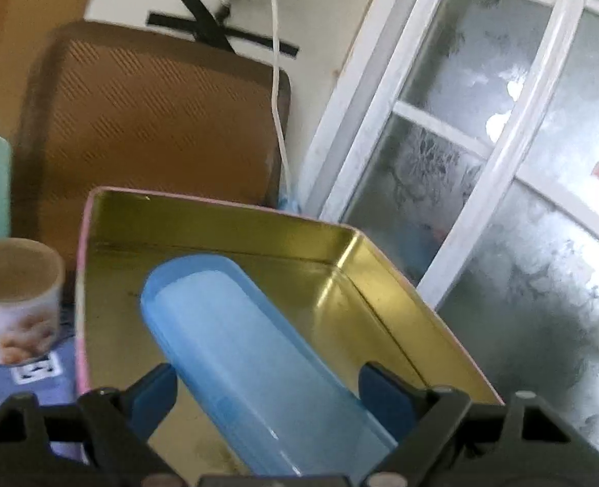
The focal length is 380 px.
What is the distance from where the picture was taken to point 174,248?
37.4cm

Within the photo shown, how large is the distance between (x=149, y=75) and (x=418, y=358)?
419mm

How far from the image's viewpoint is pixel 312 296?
0.42 metres

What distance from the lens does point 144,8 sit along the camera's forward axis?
1.151ft

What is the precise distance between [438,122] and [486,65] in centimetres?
12.3

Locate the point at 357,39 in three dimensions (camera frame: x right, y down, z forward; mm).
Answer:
(100, -343, 570)

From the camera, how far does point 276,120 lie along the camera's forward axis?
458 millimetres

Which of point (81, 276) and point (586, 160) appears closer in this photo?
point (81, 276)

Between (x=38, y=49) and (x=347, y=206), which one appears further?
(x=347, y=206)

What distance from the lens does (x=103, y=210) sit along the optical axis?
312 mm

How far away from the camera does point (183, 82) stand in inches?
16.04

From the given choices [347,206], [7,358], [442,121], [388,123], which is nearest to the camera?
[7,358]

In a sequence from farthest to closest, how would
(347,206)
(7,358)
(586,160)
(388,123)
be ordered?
(347,206)
(388,123)
(586,160)
(7,358)

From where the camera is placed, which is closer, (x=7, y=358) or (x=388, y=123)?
(x=7, y=358)

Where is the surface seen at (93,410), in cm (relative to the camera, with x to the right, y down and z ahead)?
(-5.0, 4.0, 7.7)

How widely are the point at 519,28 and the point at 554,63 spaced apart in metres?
0.10

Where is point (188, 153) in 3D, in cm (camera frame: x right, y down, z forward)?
(-13.8, -11.6, 45.9)

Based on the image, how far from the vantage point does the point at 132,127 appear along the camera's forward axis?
39.2cm

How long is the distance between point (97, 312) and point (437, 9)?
646mm

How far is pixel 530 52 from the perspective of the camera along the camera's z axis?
1.379 feet

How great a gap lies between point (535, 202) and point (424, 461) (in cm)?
46.1

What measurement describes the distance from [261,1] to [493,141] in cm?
36.9

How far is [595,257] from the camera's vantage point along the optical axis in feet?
1.18
